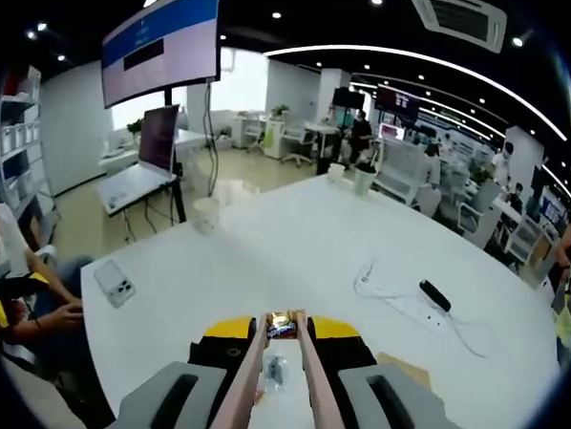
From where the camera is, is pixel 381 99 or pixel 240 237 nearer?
pixel 240 237

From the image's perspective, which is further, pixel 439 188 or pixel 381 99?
pixel 381 99

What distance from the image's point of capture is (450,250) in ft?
1.869

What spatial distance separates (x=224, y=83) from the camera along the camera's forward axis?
13.156ft

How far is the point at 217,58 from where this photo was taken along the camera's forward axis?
1.219ft

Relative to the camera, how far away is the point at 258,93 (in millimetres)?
4676

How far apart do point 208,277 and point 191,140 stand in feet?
5.906

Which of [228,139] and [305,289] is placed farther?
[228,139]

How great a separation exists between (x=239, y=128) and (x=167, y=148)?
4.085 meters

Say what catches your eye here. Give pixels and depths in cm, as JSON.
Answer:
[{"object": "white counter", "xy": [288, 254], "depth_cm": 50.2}]

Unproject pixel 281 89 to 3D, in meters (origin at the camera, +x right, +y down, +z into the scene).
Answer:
(-0.108, -3.594, 5.007)

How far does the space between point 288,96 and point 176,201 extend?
18.583 feet

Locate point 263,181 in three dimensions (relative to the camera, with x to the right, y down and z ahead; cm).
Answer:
(-33.0, -49.5, 295.4)

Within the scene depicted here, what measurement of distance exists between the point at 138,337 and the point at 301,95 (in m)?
6.563

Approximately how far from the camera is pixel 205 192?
252.9cm

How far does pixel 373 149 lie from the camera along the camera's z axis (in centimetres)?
431.6

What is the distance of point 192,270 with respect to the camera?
0.417m

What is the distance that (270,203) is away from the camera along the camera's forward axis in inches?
28.55
